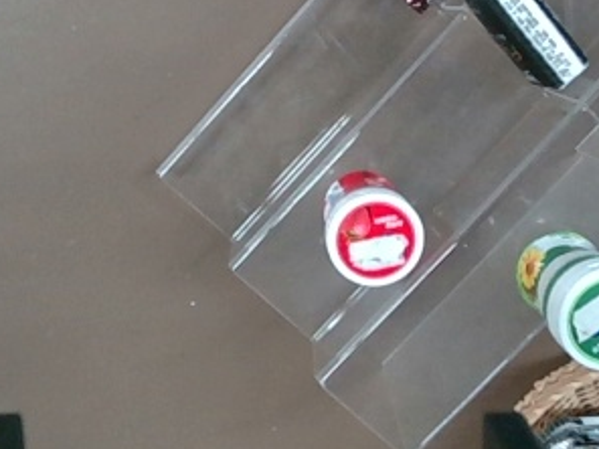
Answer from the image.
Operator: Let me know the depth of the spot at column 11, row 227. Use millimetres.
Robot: 619 mm, roughly.
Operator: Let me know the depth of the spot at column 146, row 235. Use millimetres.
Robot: 623 mm, roughly.
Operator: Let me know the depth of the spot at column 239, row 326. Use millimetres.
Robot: 640 mm, roughly.
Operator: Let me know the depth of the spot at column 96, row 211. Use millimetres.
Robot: 617 mm, roughly.
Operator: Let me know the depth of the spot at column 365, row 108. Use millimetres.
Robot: 597 mm, roughly.
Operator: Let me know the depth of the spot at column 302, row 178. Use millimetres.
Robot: 600 mm, roughly.
